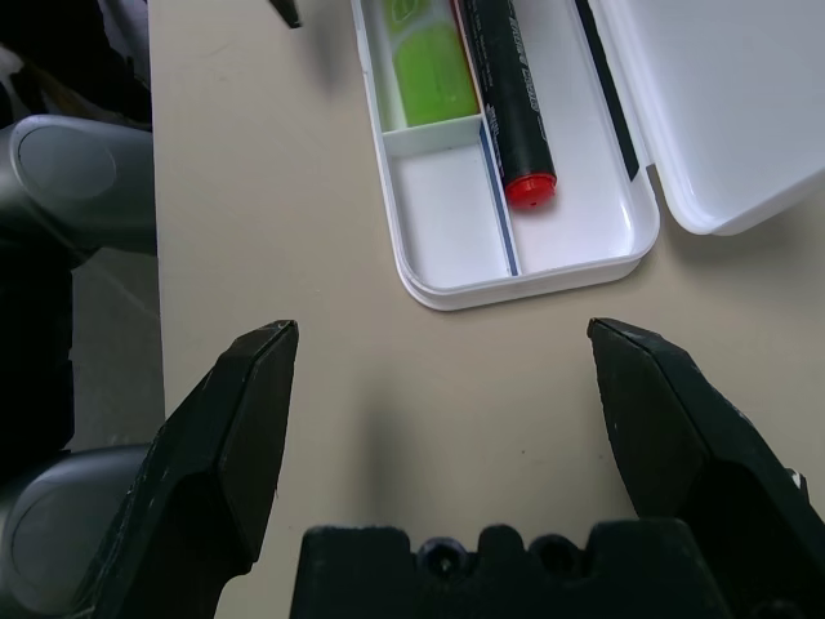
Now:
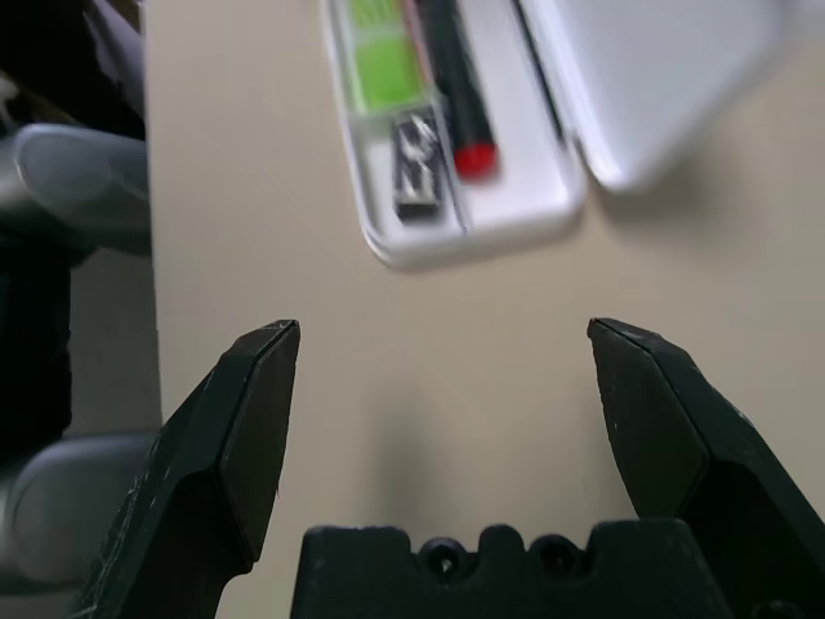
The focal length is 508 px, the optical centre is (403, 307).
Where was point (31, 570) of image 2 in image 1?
[29, 601]
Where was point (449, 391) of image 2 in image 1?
[494, 458]
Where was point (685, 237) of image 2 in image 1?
[771, 287]
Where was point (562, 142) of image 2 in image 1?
[635, 176]
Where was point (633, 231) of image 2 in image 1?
[710, 278]
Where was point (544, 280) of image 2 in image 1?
hidden
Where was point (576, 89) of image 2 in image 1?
[652, 109]
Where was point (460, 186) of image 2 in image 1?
[512, 219]
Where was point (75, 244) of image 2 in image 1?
[77, 245]
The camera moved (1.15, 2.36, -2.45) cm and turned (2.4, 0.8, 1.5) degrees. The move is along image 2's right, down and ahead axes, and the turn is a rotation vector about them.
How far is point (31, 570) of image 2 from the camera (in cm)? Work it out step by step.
Same point in image 1: (29, 601)
Lens distortion: small
With the camera's turn undone = (29, 601) rotated by (-2.4, -0.8, -1.5) degrees = (16, 644)
Parallax in y = 644 - 570 = 74 px
Pixels from centre = 644 - 307 = 337 px
Depth = (focal length * move down - pixels from centre * move ahead) / parallax = (508 * 2.36 - 337 * (-2.45)) / 74 = (1198.88 - (-825.65)) / 74 = 2024.53 / 74 = 27.4 cm
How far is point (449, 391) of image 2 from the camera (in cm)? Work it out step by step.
Same point in image 1: (494, 458)
Lens distortion: small
With the camera's turn undone = (494, 458) rotated by (-2.4, -0.8, -1.5) degrees = (492, 479)
Parallax in y = 479 - 391 = 88 px
Pixels from centre = 479 - 307 = 172 px
Depth = (focal length * move down - pixels from centre * move ahead) / parallax = (508 * 2.36 - 172 * (-2.45)) / 88 = (1198.88 - (-421.4)) / 88 = 1620.28 / 88 = 18.4 cm
